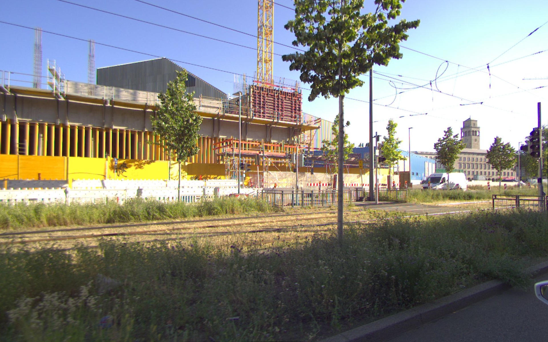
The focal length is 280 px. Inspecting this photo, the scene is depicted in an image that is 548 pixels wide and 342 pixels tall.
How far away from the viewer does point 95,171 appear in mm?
17863

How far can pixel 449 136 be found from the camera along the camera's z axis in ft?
81.7

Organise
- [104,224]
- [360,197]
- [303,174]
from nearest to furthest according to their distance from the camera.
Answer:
[104,224]
[360,197]
[303,174]

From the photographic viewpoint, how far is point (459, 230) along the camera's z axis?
21.4 ft

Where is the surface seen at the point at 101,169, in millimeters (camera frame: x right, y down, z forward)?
(-11232, -224, 18035)

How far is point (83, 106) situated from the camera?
76.1ft

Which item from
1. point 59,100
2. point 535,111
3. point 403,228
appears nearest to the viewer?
point 403,228

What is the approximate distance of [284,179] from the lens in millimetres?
27123

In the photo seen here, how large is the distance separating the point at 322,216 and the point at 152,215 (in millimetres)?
6712

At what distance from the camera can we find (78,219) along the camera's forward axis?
9.69m

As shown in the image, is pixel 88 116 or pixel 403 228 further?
pixel 88 116

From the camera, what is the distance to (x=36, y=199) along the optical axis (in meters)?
11.0

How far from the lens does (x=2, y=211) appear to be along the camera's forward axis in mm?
8838

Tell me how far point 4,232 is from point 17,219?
115cm

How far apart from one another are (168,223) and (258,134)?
22545 millimetres

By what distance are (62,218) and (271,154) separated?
2054cm

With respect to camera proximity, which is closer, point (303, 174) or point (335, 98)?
point (335, 98)

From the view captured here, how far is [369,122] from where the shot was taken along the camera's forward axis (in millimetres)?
21007

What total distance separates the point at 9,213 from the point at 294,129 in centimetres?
2767

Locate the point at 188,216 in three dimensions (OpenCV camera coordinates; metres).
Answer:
(-3.40, 1.63, 10.89)

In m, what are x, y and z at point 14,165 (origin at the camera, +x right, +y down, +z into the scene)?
(-14.48, -0.39, 15.54)

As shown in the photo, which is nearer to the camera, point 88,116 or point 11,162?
point 11,162

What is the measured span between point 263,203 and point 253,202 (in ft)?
1.68
